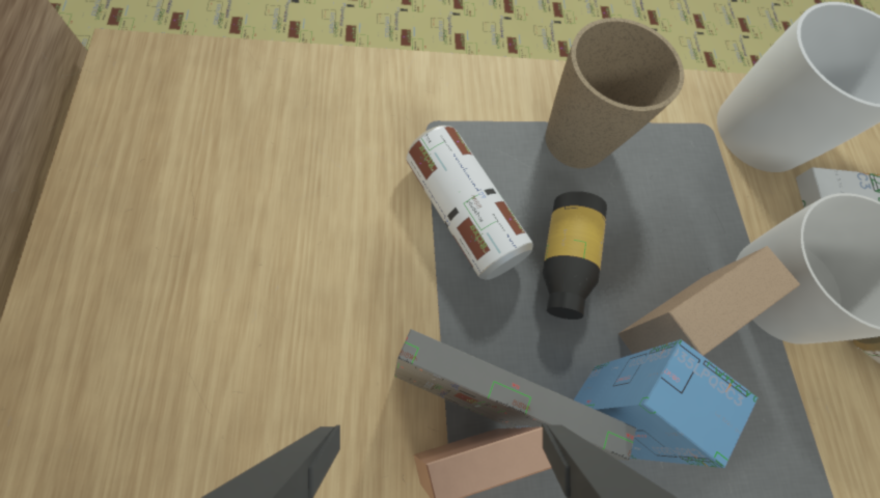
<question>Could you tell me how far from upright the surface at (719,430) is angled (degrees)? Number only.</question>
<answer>90</answer>
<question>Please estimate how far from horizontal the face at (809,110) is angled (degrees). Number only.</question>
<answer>89</answer>
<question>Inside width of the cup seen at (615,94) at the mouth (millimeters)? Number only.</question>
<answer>87</answer>
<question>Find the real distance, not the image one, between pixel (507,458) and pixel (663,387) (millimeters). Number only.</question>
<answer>99</answer>
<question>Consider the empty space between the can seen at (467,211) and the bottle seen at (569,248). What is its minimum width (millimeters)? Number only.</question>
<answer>14</answer>
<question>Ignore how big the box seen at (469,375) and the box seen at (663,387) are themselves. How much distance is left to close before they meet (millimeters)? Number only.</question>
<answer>6</answer>
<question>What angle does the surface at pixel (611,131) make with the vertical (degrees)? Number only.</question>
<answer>7</answer>
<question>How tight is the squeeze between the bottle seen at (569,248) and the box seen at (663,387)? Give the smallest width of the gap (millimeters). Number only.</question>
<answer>39</answer>
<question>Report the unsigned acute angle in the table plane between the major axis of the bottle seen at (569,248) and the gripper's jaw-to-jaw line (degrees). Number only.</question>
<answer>76</answer>
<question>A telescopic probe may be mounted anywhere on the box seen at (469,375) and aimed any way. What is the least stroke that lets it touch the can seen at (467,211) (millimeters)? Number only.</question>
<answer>79</answer>
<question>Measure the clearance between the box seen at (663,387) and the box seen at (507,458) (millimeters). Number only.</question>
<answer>58</answer>
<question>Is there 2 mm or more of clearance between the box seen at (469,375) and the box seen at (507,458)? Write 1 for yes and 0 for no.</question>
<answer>1</answer>
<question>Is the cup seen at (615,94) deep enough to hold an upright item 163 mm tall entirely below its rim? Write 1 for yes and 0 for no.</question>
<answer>0</answer>
